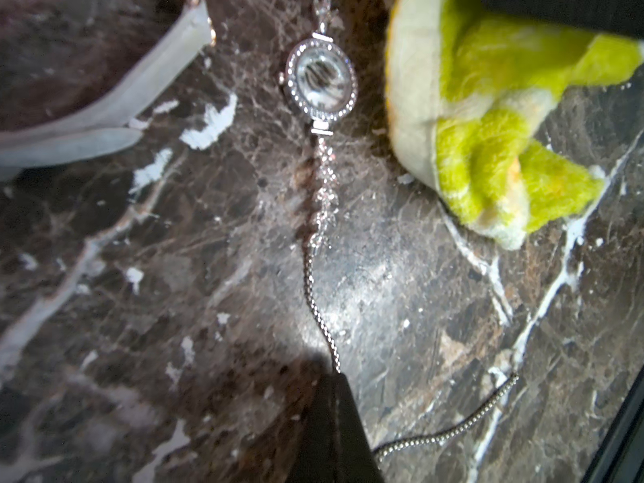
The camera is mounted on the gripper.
Estimate how far the yellow-green cloth seen at (x=493, y=139) lies from the watch seen at (x=320, y=175) in the physical scene. (in m)

Approx. 0.059 metres.

Along the viewing direction, how far away is the yellow-green cloth seen at (x=493, y=139)? (in m)

Approx. 0.088 metres.

Quick one: depth of the watch seen at (x=320, y=175)? (in m)

Approx. 0.097 metres.

How far does the spot at pixel (x=328, y=77) lie from the point of view of this shot? (in m)

Approx. 0.097 metres.

